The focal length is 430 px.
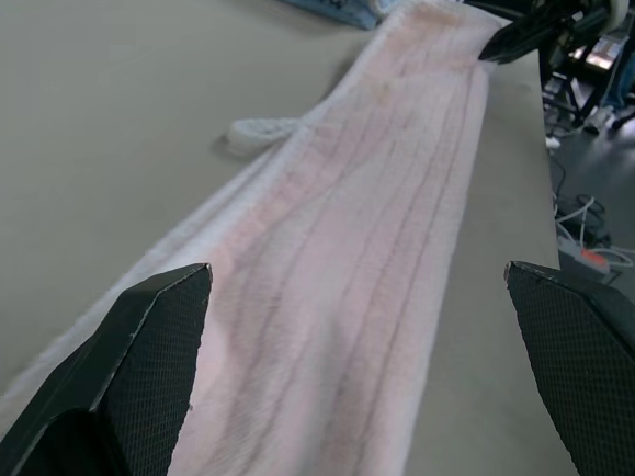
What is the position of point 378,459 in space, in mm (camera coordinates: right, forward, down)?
(18, 127, 66)

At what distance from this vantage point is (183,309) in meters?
0.085

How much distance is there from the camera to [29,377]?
0.126 m

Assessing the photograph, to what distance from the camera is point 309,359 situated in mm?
147

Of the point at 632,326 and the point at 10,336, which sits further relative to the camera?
the point at 10,336

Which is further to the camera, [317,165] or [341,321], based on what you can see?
[317,165]

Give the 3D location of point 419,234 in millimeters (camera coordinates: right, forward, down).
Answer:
(50, 211, -2)

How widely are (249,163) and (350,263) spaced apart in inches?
3.33

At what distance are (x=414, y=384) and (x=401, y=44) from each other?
302 mm

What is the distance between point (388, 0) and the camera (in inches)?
17.86

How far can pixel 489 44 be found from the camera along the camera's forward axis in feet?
1.176

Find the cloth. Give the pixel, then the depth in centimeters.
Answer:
(342,272), 17.8 centimeters

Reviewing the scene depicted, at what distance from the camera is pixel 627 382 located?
6.1cm

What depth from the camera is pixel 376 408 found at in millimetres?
139

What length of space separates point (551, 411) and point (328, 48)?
367 millimetres

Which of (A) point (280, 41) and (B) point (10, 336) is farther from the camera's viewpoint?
(A) point (280, 41)

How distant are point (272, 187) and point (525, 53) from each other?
27.2 centimetres

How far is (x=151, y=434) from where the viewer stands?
68 mm
